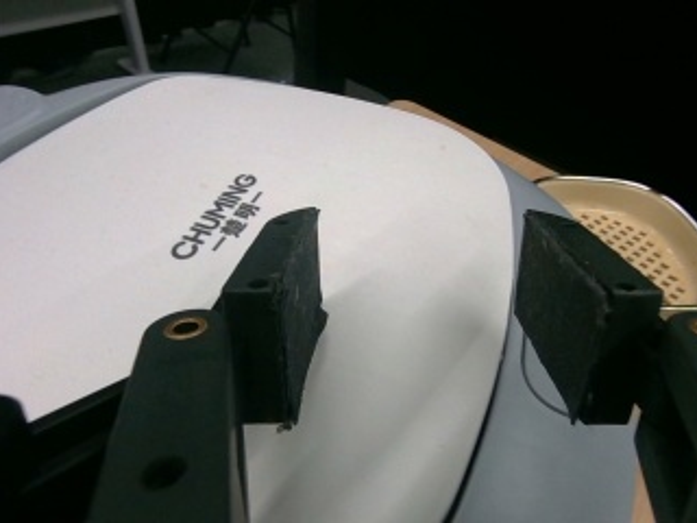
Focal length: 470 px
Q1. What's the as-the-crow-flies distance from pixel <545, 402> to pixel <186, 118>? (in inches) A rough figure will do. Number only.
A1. 6

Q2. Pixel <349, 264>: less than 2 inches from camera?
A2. nope

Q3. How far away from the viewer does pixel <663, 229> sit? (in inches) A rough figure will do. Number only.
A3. 15

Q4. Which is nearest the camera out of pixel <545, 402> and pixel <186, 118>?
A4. pixel <545, 402>

